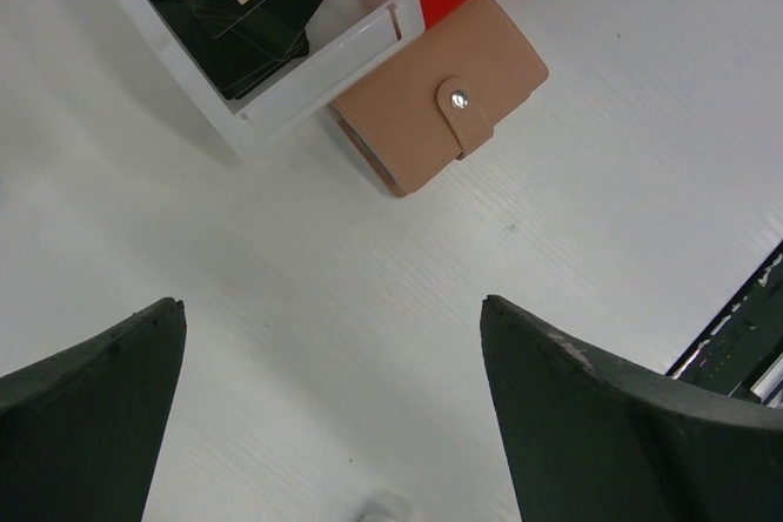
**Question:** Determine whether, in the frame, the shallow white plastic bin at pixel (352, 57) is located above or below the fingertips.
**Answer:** Above.

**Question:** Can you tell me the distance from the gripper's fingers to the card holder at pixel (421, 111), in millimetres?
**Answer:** 161 mm.

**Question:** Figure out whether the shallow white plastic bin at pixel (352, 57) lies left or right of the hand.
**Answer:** Right.

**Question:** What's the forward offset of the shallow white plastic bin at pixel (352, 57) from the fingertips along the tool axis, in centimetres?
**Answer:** 16 cm.

